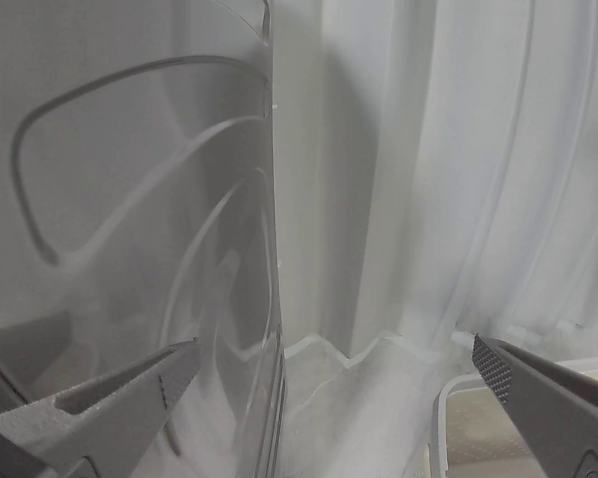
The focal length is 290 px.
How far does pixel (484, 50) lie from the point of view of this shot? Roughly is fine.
roughly 38 cm
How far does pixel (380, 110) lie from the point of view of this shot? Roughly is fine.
roughly 42 cm
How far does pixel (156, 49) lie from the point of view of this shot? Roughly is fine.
roughly 10 cm
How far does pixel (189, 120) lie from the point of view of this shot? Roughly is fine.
roughly 14 cm
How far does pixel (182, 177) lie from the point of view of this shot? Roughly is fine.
roughly 14 cm
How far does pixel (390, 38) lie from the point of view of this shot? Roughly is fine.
roughly 36 cm
